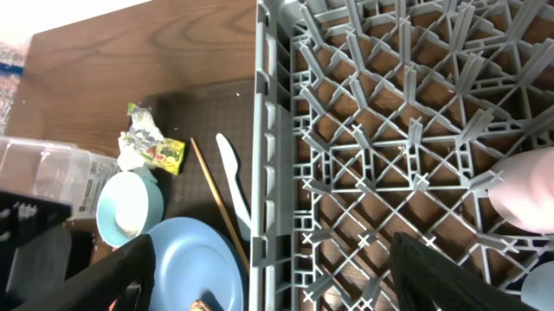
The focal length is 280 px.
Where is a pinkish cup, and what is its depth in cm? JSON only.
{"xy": [528, 199], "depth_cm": 20.5}
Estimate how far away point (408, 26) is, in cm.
28.0
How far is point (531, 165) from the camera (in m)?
0.21
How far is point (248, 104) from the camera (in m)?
0.44
